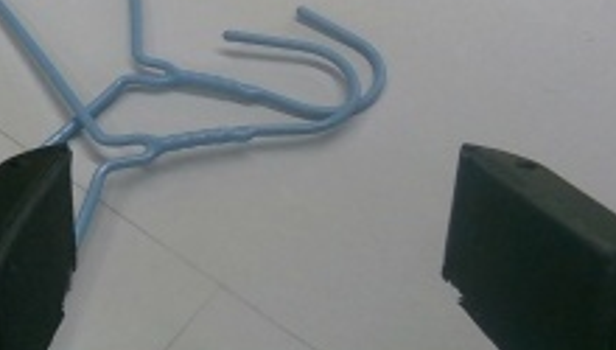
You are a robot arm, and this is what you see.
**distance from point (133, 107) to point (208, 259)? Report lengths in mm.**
approx. 76 millimeters

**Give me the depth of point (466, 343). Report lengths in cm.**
approx. 18 centimeters

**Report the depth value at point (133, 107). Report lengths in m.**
approx. 0.23 meters

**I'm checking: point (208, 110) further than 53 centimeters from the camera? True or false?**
false

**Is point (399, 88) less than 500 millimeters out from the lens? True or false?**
true

